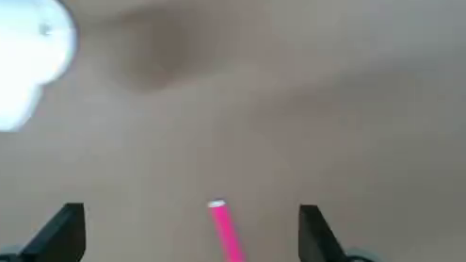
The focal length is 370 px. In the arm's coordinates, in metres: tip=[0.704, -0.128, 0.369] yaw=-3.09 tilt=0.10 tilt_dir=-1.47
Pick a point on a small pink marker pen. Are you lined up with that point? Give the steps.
Small pink marker pen: at (229, 244)
Where the gripper would land: (213, 121)
Offset right in the picture ~ 0.022 m
Offset up in the picture ~ -0.180 m
Picture right, in the arm's axes = (cos(yaw), sin(yaw)) = (cos(-3.09), sin(-3.09)) = (-0.999, -0.052)
Picture up, in the arm's axes = (-sin(yaw), cos(yaw)) = (0.052, -0.999)
Move = offset right * picture right + offset up * picture up = 0.022 * (-0.999, -0.052) + (-0.180) * (0.052, -0.999) = (-0.031, 0.179) m
New position = tip + move = (0.704, -0.128) + (-0.031, 0.179) = (0.673, 0.051) m
Length of the move = sqrt((-0.031)**2 + 0.179**2) = 0.182 m
Lined up (within 0.02 m)? 0.182 >= 0.02, so no
